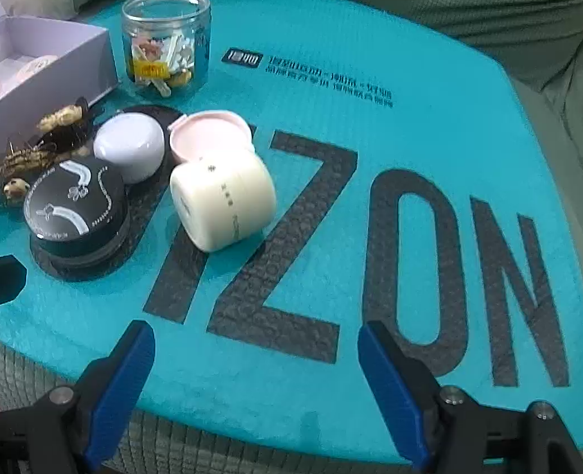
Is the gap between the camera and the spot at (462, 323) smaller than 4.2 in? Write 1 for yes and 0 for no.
0

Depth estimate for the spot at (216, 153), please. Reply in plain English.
The spot at (216, 153) sits 19 cm from the camera.

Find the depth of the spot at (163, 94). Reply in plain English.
The estimated depth of the spot at (163, 94) from the camera is 28 cm.

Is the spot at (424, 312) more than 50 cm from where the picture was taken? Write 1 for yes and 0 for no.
0

